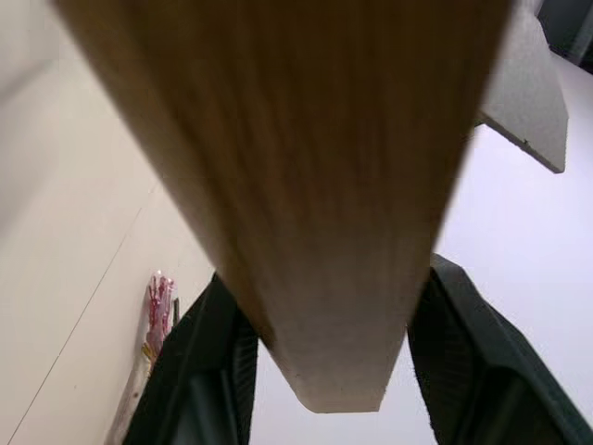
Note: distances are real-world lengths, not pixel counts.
Operator: How far is it from the point at 293,327 over to the point at 258,14?
Robot: around 50 mm
Operator: When you look at this picture and think about how far things are from the camera, which would you say is nearer, the point at 293,327 or the point at 258,14?
Robot: the point at 258,14
Operator: distance from camera to the point at 235,220?
Robot: around 55 mm
